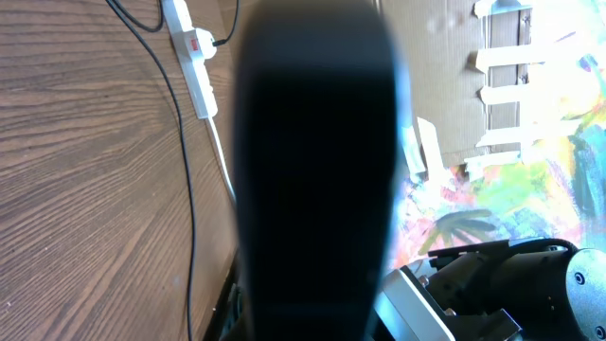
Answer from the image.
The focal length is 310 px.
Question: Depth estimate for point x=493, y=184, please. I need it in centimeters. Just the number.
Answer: 108.8

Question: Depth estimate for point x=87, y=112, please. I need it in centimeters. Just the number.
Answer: 30.1

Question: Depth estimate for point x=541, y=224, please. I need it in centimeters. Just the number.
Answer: 113.7

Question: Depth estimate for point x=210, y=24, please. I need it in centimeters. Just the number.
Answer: 74.5

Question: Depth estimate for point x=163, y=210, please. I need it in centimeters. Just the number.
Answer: 40.2

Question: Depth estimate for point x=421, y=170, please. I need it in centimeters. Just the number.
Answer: 107.5

